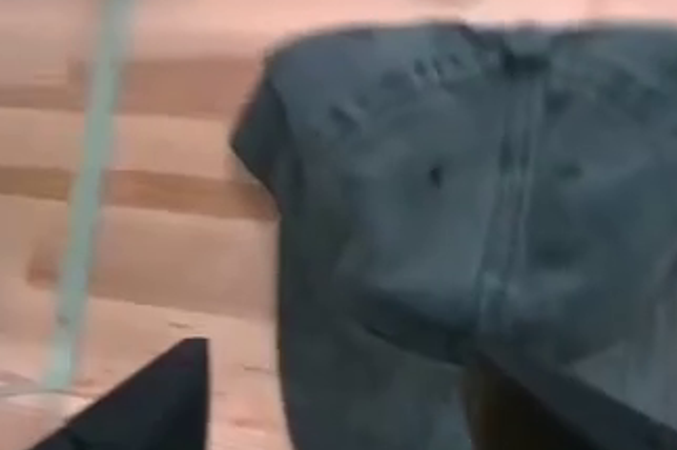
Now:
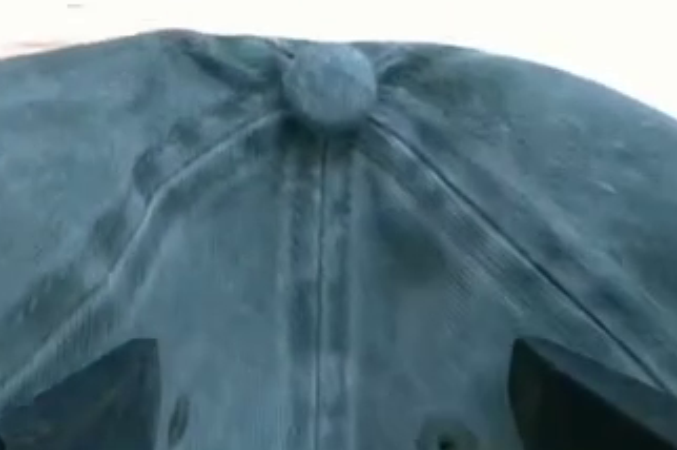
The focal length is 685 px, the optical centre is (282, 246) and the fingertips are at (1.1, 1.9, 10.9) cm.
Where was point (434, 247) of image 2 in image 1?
[571, 94]
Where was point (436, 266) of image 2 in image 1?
[571, 102]
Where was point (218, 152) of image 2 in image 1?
[470, 71]
